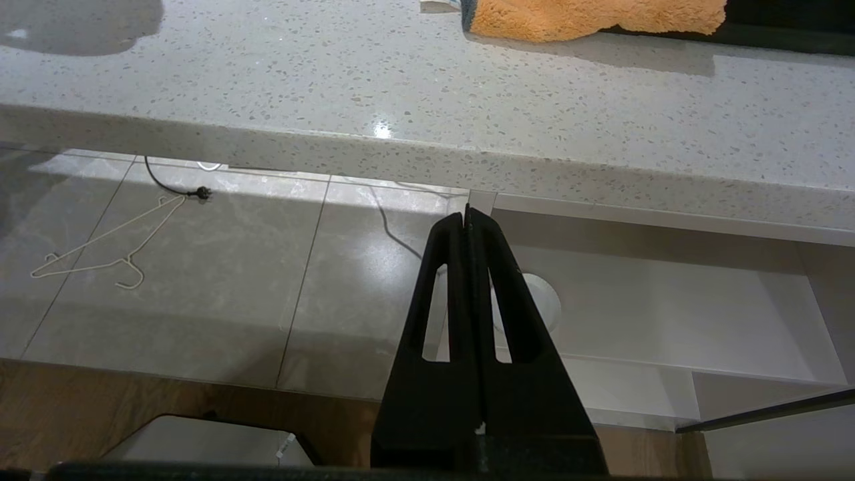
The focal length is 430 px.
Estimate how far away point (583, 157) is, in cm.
25.6
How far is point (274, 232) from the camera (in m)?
1.20
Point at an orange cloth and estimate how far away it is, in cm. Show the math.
Pixel: (536, 21)
Edges: (463, 21), (723, 21)
Size in the image = 723 - 463 = 260 px
Actual size ≈ 17.3 cm
Depth = focal length × actual size / size in the image = 430 × 17.3 / 260 = 28.6 cm
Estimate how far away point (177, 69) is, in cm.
28.3
